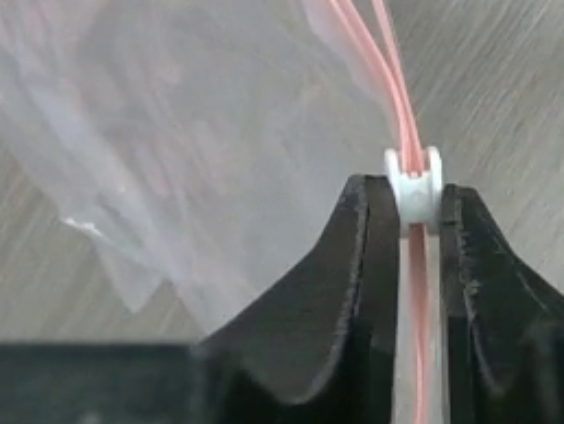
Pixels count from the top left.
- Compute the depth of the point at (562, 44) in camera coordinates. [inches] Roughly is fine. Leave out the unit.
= 15
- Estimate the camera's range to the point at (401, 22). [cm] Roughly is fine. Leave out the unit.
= 40
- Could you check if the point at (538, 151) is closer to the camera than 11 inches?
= no
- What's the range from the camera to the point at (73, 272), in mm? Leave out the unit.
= 447
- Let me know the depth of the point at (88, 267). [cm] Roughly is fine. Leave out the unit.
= 44
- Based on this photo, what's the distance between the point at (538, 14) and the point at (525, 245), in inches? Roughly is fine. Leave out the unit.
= 4
